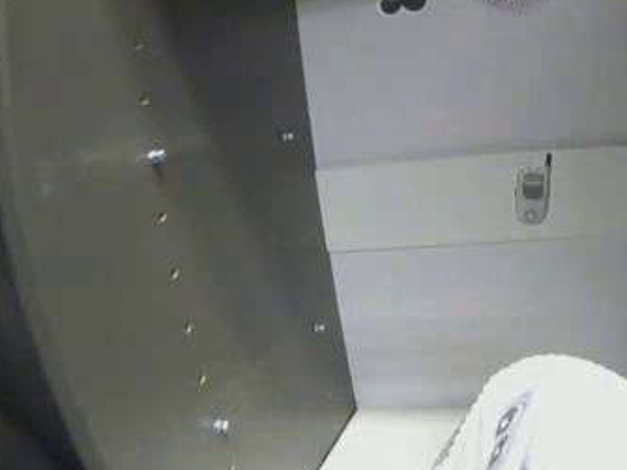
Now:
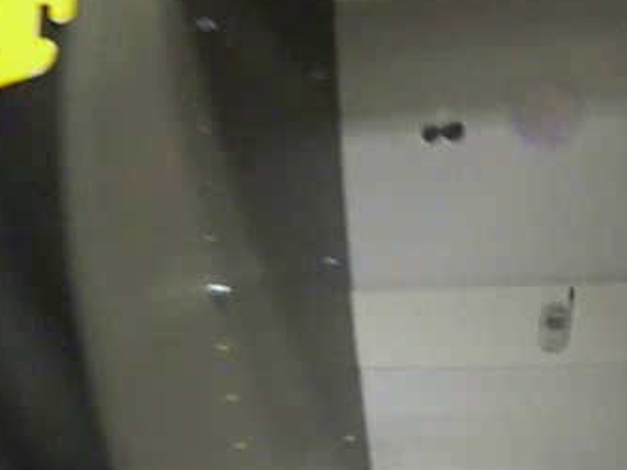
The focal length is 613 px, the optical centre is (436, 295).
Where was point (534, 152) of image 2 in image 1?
[501, 18]
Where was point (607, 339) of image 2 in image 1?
[590, 209]
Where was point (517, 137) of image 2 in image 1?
[482, 5]
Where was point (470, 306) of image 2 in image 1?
[442, 184]
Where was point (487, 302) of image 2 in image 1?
[459, 174]
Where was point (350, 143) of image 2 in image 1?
[307, 20]
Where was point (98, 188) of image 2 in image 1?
[15, 46]
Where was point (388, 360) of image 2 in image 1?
[360, 247]
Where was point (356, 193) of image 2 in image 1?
[315, 69]
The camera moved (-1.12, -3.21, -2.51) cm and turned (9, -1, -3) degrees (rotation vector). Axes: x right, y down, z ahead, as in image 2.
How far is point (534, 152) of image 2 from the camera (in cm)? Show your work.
Match in image 1: (501, 18)
Lens distortion: too large to triangulate
Depth ≈ 45.0 cm
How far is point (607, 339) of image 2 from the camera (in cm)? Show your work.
Match in image 1: (590, 209)
Lens distortion: too large to triangulate
Depth ≈ 46.9 cm
